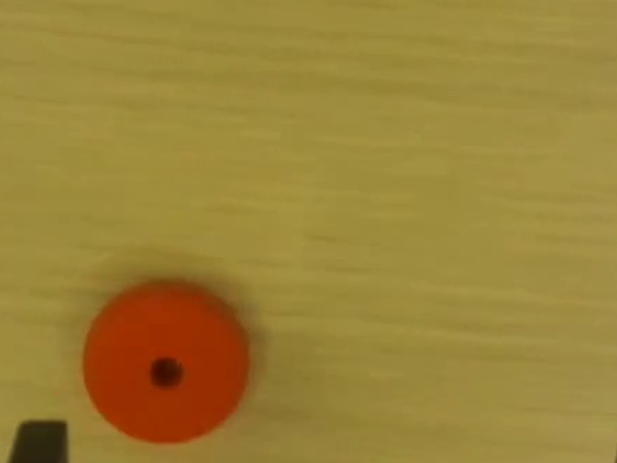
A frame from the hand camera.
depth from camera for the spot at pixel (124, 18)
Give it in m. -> 0.211
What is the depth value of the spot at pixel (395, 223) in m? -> 0.227
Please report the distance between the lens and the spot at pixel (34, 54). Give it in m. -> 0.211
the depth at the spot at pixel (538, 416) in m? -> 0.241
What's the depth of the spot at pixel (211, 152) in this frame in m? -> 0.219
